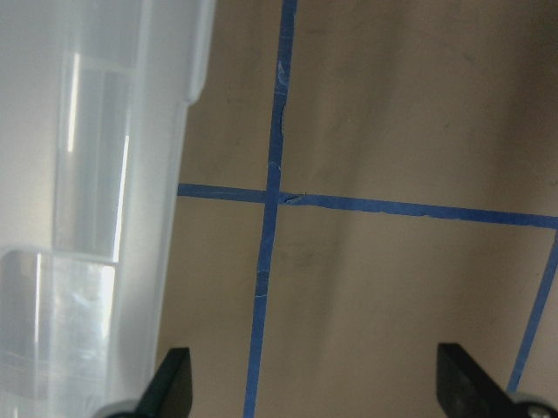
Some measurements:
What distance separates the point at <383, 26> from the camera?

278 mm.

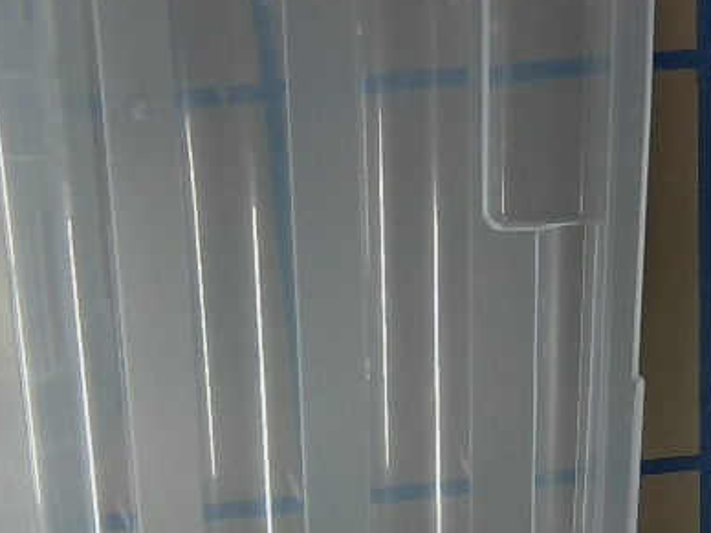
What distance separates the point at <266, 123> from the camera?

420 mm.

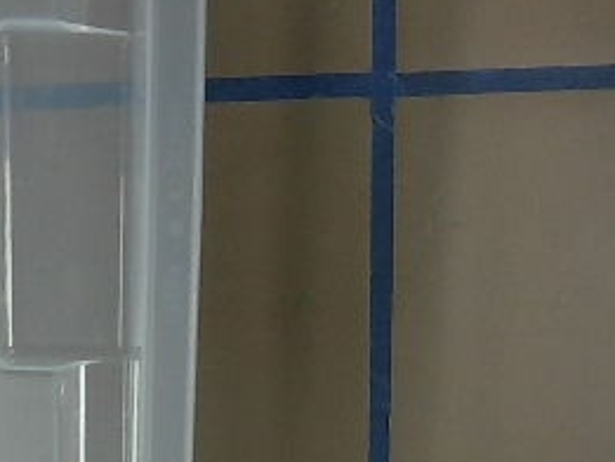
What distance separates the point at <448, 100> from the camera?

478 mm.

